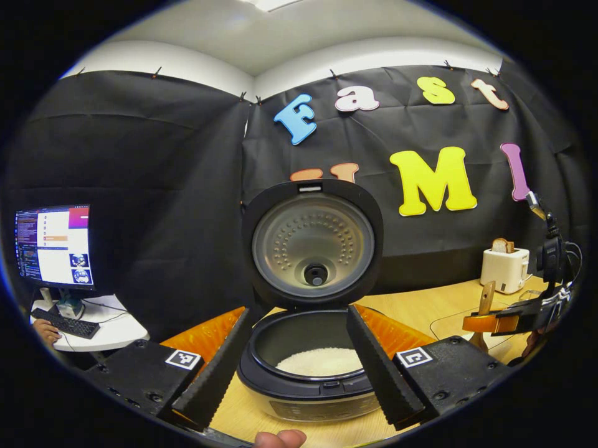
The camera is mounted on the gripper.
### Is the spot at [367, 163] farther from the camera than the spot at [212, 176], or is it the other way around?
The spot at [212, 176]

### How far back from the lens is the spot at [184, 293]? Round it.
72 centimetres

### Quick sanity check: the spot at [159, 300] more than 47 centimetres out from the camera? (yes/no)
Yes

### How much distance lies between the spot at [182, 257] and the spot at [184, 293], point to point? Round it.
18 centimetres

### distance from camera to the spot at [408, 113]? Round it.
64 centimetres

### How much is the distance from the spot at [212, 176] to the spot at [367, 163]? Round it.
71 centimetres

